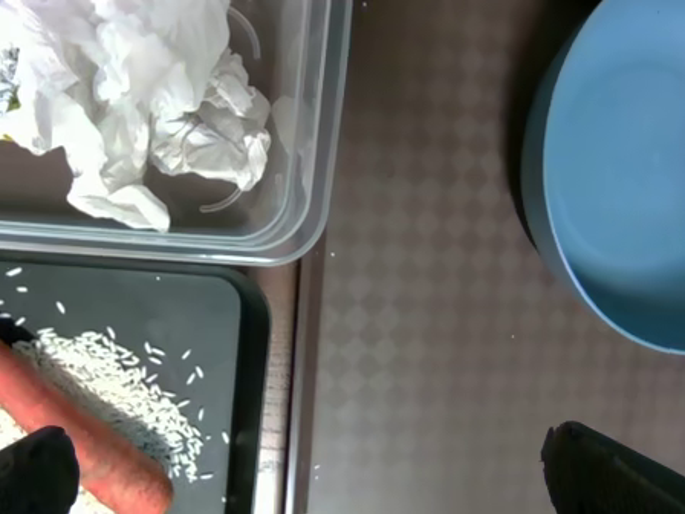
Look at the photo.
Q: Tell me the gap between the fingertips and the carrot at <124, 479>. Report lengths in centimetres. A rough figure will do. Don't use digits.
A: sixteen centimetres
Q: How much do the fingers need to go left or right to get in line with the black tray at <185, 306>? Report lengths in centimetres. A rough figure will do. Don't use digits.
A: six centimetres to the left
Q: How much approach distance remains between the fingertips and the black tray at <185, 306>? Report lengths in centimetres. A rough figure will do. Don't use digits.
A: fifteen centimetres
